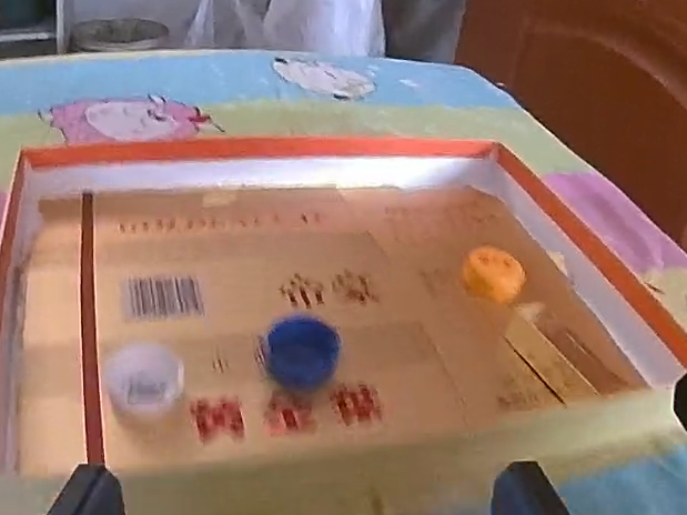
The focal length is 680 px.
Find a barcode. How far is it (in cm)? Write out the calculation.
Location: (149, 294)
Edge pixels: (124, 299), (201, 294)
Size in the image = sqrt((201 - 124)^2 + (299 - 294)^2) = 77 px
True size ≈ 3.5 cm
Distance = focal length * true size / size in the image = 680 * 3.5 / 77 = 30.9 cm
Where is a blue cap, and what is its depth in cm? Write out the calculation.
Location: (303, 350)
Edge pixels: (302, 314), (302, 391)
Size in the image = 391 - 314 = 77 px
True size ≈ 3.3 cm
Distance = focal length * true size / size in the image = 680 * 3.3 / 77 = 29.1 cm
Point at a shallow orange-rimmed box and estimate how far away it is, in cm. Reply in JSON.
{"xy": [56, 179], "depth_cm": 36.2}
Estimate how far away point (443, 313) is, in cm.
32.0
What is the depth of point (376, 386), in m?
0.280
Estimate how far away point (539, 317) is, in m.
0.331
